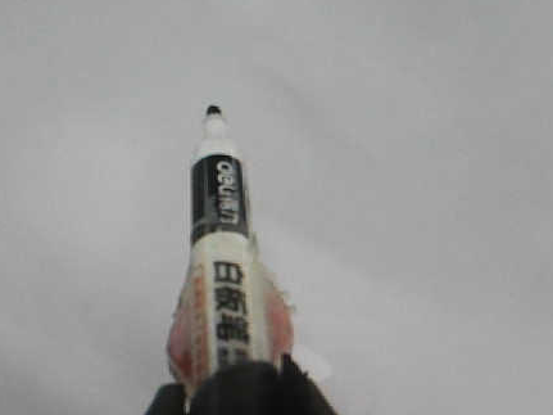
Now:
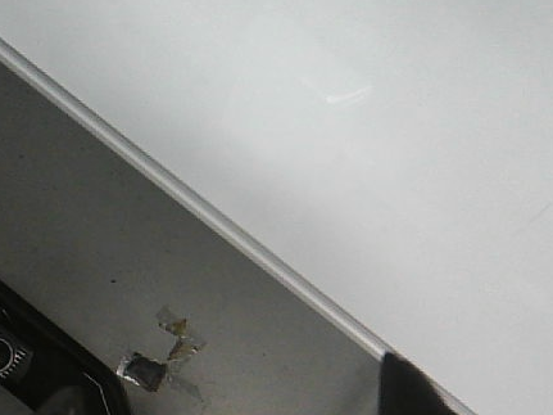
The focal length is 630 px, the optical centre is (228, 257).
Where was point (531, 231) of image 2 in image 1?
out of view
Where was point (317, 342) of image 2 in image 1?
out of view
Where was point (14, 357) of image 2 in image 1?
out of view
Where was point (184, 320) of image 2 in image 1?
out of view
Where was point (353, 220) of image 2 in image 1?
out of view
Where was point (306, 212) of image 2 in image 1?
out of view
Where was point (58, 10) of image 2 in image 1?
[3, 399]
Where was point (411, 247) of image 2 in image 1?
out of view
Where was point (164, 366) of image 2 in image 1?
out of view
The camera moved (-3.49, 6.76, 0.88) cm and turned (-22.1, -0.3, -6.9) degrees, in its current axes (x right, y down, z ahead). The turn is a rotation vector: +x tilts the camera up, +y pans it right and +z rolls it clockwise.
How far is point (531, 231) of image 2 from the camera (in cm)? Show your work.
Match in image 1: out of view, so can't triangulate
Depth ≈ 32.6 cm
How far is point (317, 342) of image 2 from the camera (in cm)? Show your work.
Match in image 1: out of view, so can't triangulate
Depth ≈ 112.2 cm
